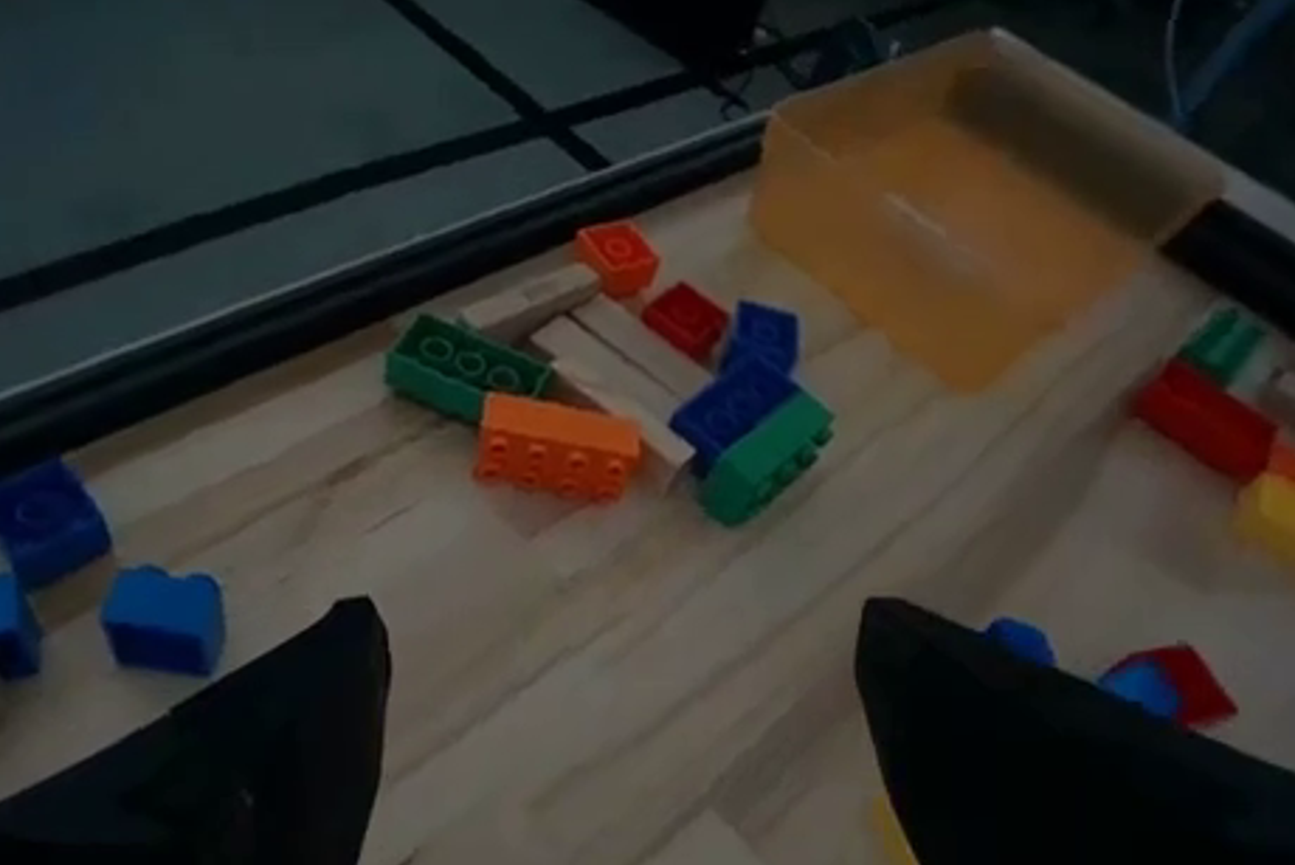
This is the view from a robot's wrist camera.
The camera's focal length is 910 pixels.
Measured from the camera, the small blue brick located at (161, 610) is 285 millimeters away.
Judging from the image, the orange brick located at (556, 449) is about 64 millimeters long.
The distance separating the small blue brick located at (161, 610) and the green brick located at (449, 364) is roughly 159 millimeters.
To grasp the small blue brick located at (161, 610), the gripper must open about 36 millimeters.
A gripper closing on the orange brick located at (556, 449) needs an opening of about 35 millimeters.
